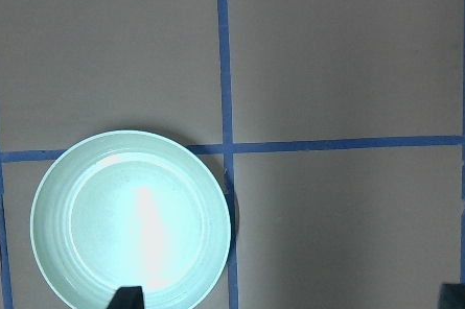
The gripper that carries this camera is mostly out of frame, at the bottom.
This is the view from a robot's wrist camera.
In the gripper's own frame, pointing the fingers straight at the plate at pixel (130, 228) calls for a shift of 0.146 m to the left and 0.078 m down.
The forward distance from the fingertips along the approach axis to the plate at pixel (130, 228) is 0.328 m.
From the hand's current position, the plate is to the left.
